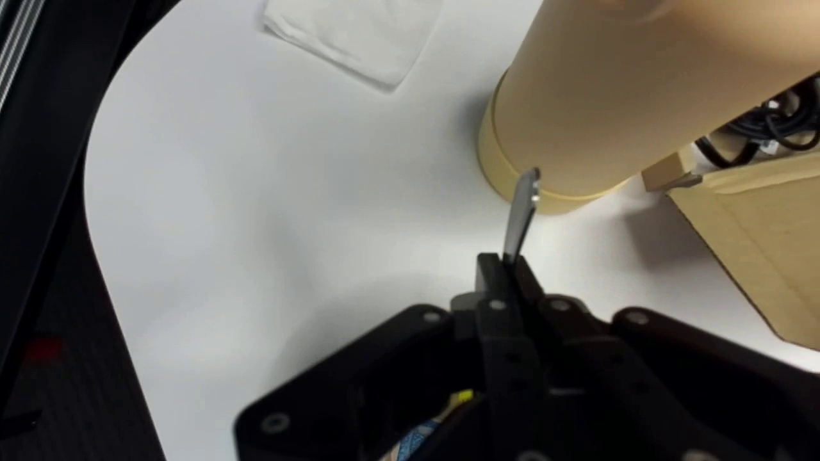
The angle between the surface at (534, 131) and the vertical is 0 deg.
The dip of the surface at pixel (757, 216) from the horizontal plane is 28 deg.
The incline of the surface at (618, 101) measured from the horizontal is 87 deg.
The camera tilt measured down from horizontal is 80 deg.
